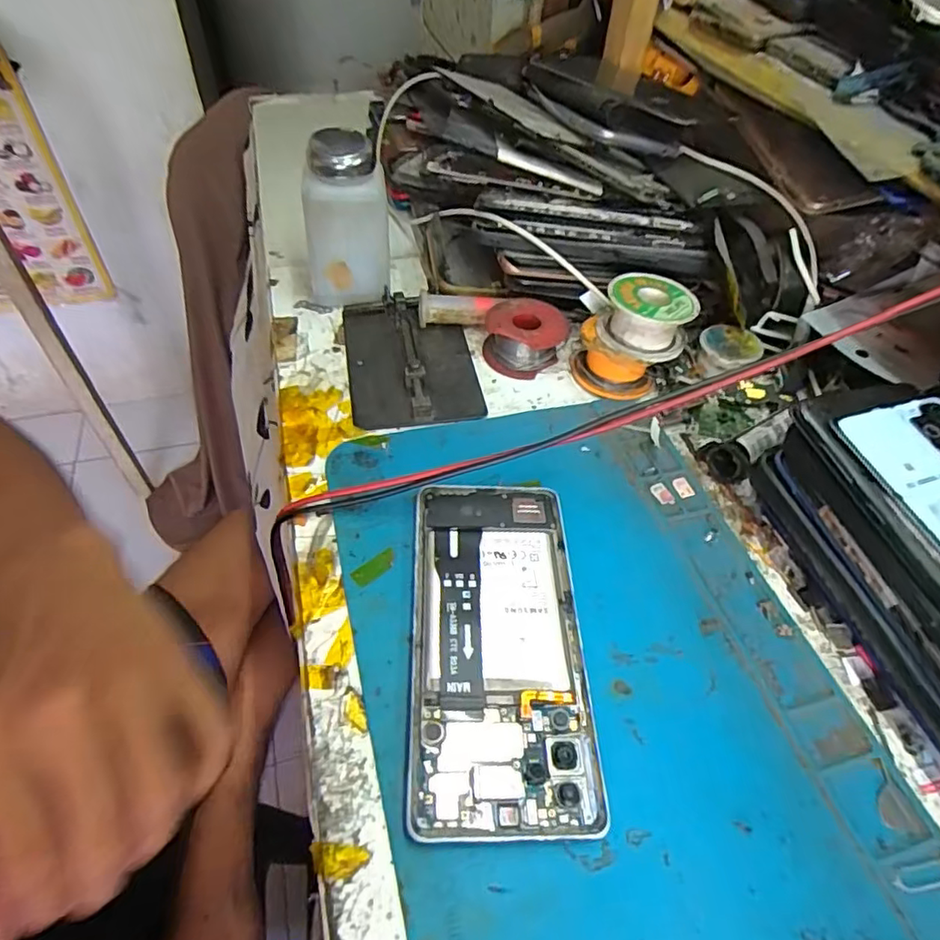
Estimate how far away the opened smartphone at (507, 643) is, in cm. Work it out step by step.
Edges: (507, 488), (507, 841)
Physical size across the view: about 15.5 cm
Size in the image = 841 - 488 = 353 px
Focal length: about 590 px
Depth = focal length * physical size / size in the image = 590 * 15.5 / 353 = 25.9 cm
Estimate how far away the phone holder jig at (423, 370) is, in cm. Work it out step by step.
Edges: (346, 364), (474, 365)
Physical size across the view: about 8.2 cm
Size in the image = sqrt((474 - 346)^2 + (365 - 364)^2) = 128 px
Depth = focal length * physical size / size in the image = 590 * 8.2 / 128 = 37.8 cm
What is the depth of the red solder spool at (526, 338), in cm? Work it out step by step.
Edges: (484, 339), (567, 338)
Physical size across the view: about 5.4 cm
Size in the image = sqrt((567 - 484)^2 + (339 - 338)^2) = 83 px
Depth = focal length * physical size / size in the image = 590 * 5.4 / 83 = 38.4 cm
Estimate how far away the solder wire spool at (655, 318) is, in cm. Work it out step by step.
Edges: (609, 283), (697, 317)
Physical size across the view: about 5.8 cm
Size in the image = sqrt((697 - 609)^2 + (317 - 283)^2) = 94 px
Depth = focal length * physical size / size in the image = 590 * 5.8 / 94 = 36.4 cm
